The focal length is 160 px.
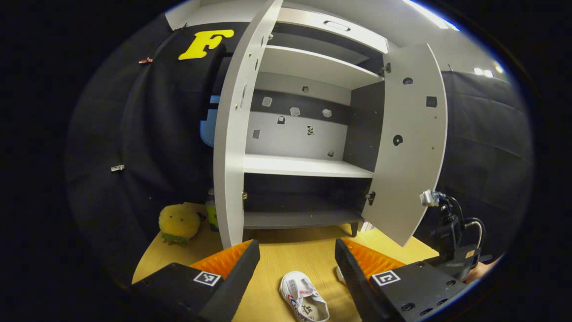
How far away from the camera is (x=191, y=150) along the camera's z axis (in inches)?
27.90

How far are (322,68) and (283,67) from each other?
0.164 meters

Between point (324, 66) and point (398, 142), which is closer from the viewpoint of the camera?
point (398, 142)

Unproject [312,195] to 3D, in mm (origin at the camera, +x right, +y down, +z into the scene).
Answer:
(119, 179, 698)

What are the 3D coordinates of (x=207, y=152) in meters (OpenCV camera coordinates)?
(-0.399, -0.051, 0.730)

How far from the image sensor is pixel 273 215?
0.501 metres

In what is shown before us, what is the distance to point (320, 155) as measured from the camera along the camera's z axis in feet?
2.433

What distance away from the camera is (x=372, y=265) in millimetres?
78

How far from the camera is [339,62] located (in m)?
0.442

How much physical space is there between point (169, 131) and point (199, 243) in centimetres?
63.7

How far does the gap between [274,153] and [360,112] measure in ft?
1.480

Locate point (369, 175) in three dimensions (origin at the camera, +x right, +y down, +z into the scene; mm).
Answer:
(303, 57, 512)

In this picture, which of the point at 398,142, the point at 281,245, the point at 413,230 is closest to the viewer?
the point at 413,230

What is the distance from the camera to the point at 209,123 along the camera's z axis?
2.311 ft

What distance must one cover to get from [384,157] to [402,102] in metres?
0.230

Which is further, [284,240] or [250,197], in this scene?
[250,197]

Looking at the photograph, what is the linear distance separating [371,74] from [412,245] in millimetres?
834

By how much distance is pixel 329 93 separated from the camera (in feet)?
2.274

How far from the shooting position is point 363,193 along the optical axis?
1.843 feet

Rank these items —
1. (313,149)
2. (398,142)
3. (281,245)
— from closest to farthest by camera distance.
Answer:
1. (398,142)
2. (281,245)
3. (313,149)

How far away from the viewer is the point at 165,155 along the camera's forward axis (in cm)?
67.0

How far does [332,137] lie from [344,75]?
341 millimetres

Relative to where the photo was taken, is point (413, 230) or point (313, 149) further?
point (313, 149)
